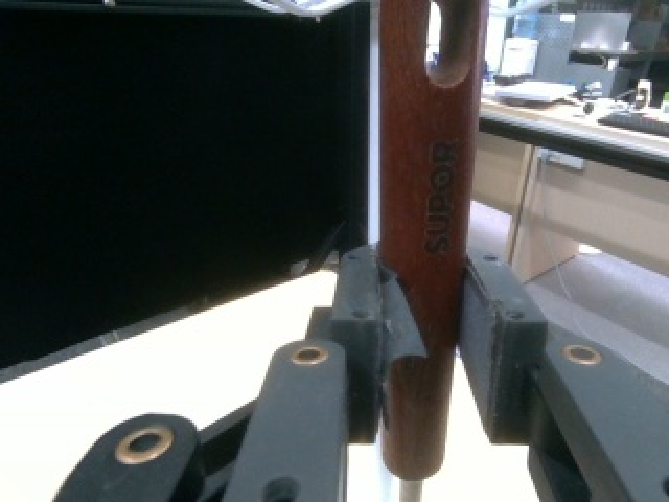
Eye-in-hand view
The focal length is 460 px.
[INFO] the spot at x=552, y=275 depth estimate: 2.244 m
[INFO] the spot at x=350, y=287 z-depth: 0.087 m
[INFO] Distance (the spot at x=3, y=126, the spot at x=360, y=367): 1.105 m
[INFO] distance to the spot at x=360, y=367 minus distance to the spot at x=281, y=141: -1.273 m
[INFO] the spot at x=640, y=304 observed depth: 2.023 m
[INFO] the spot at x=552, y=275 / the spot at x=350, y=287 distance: 2.435 m
